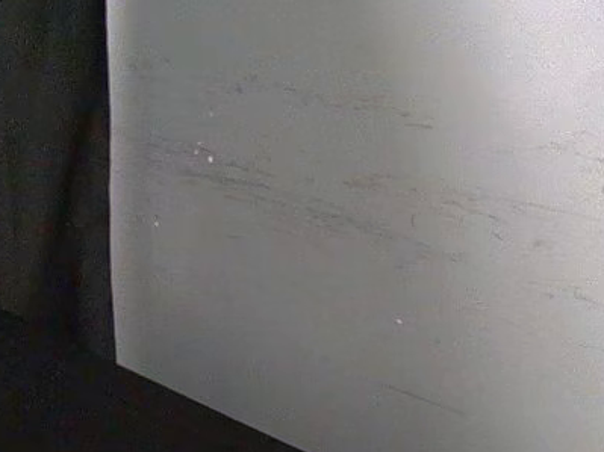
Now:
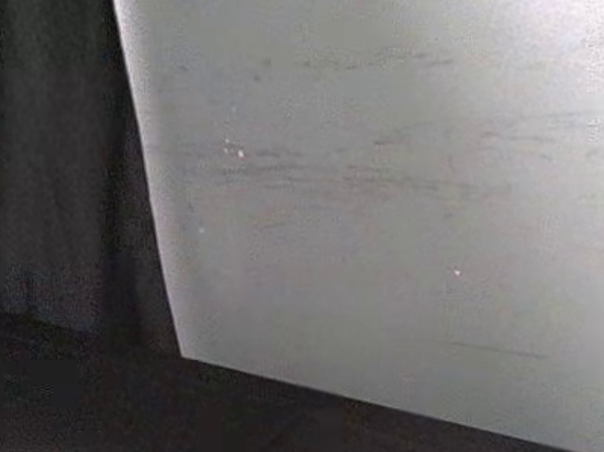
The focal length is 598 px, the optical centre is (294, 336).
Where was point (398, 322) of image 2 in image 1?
[335, 355]
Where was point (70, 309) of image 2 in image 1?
[5, 279]
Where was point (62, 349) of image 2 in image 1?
[2, 340]
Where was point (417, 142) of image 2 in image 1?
[384, 193]
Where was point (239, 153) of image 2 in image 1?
[209, 158]
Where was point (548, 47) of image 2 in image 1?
[520, 139]
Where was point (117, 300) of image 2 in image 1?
[57, 279]
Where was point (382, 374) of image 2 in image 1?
[310, 398]
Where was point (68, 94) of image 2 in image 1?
[41, 60]
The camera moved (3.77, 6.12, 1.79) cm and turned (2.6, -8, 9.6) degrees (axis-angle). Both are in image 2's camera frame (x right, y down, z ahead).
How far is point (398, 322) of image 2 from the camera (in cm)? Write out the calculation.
In image 1: (335, 355)
Lens distortion: small
With the camera's turn undone = (335, 355) rotated by (-2.6, 8, -9.6) degrees = (425, 368)
Shift in y = 368 − 322 = 46 px
Pixels from centre = 368 − 336 = 32 px
Depth = (focal length × move down − pixels from centre × move ahead) ÷ shift = (598 × 6.12 − 32 × 1.79) ÷ 46 = (3659.76 − 57.28) ÷ 46 = 3602.48 ÷ 46 = 78.3 cm
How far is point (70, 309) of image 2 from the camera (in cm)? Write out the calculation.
In image 1: (5, 279)
Lens distortion: small
With the camera's turn undone = (5, 279) rotated by (-2.6, 8, -9.6) degrees = (99, 348)
Shift in y = 348 − 309 = 39 px
Pixels from centre = 348 − 336 = 12 px
Depth = (focal length × move down − pixels from centre × move ahead) ÷ shift = (598 × 6.12 − 12 × 1.79) ÷ 39 = (3659.76 − 21.48) ÷ 39 = 3638.28 ÷ 39 = 93.3 cm
